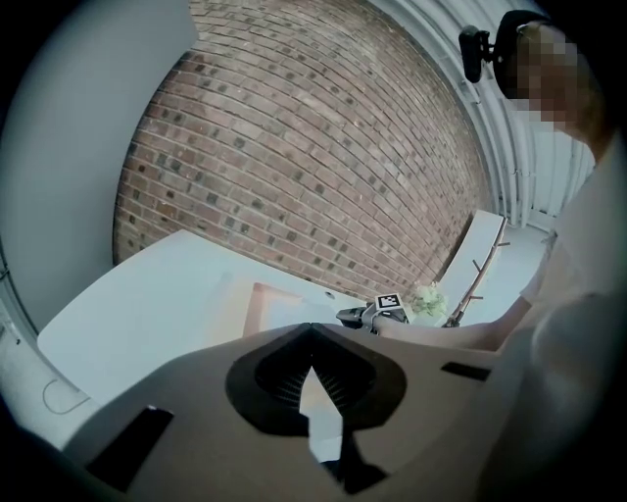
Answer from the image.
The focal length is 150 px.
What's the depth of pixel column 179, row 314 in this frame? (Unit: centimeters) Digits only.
23.9

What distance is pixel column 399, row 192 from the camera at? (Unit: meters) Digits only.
0.702

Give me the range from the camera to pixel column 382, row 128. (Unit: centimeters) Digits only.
55.1

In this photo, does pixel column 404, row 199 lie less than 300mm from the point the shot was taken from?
Nope.

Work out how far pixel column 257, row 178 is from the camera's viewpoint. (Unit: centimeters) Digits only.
52.1

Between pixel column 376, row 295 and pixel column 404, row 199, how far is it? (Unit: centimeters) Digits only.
65.0

